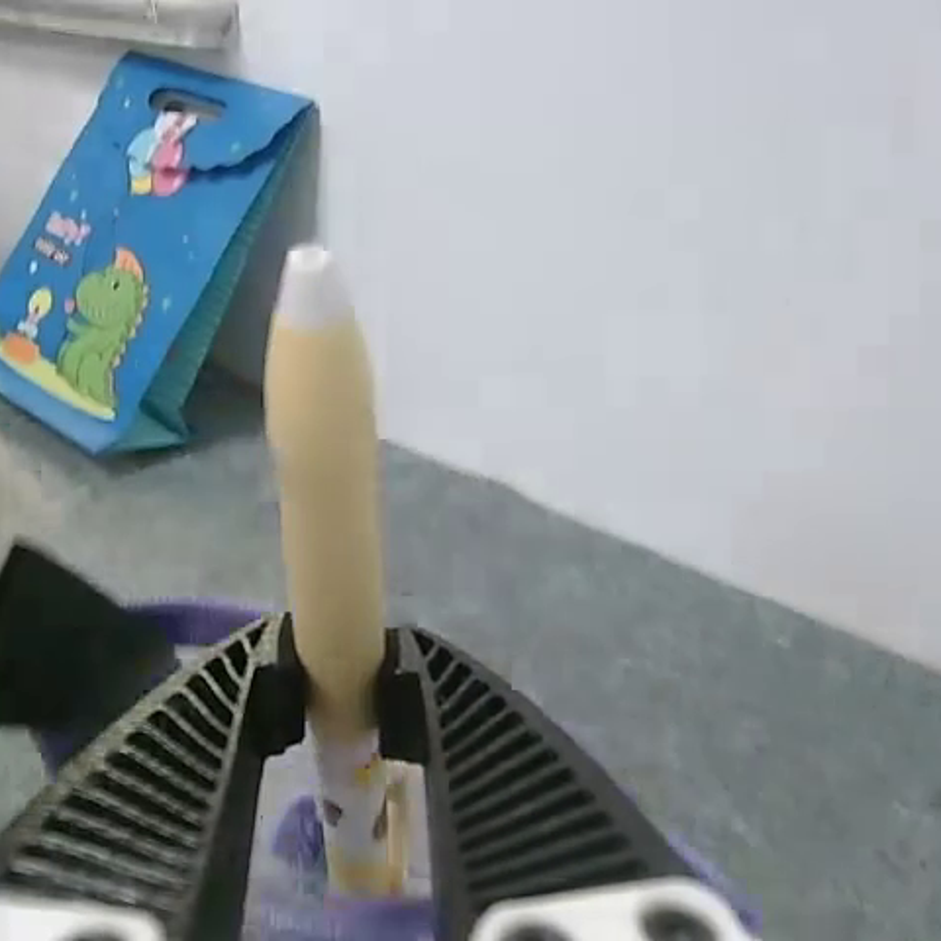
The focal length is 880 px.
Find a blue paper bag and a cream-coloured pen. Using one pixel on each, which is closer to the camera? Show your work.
Blue paper bag: at (140, 257), depth ≈ 59.6 cm
Cream-coloured pen: at (322, 473), depth ≈ 10.1 cm
Compare the depths: 10.1 < 59.6
Closer: cream-coloured pen
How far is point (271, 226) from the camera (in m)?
0.63
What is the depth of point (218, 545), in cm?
50.5
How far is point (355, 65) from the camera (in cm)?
53.7
